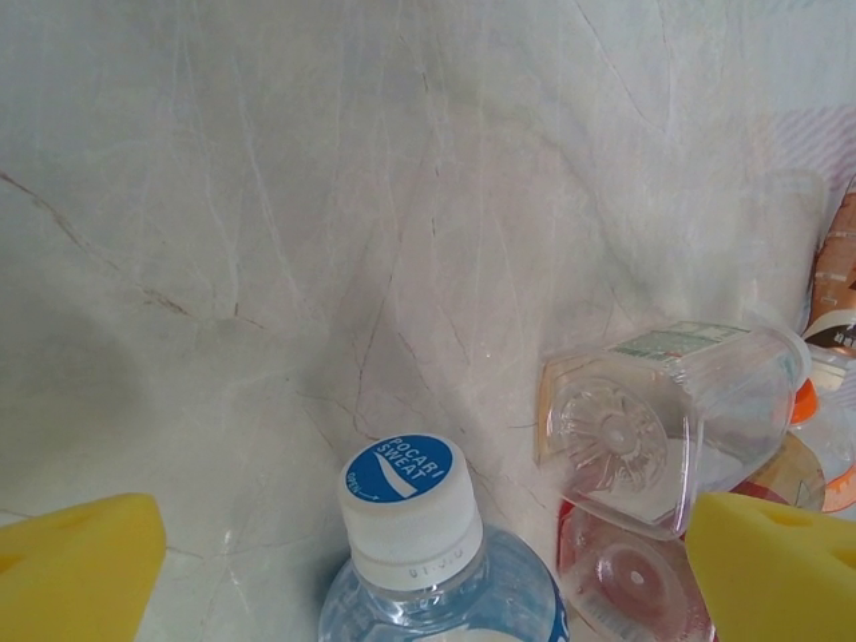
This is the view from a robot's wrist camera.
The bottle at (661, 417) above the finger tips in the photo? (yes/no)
yes
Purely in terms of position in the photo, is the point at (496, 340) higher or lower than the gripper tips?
higher
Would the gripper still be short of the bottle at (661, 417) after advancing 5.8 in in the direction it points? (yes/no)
no
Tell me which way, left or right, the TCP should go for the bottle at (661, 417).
right
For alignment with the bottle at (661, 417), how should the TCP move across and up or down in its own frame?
2.9 in right / 1.0 in down
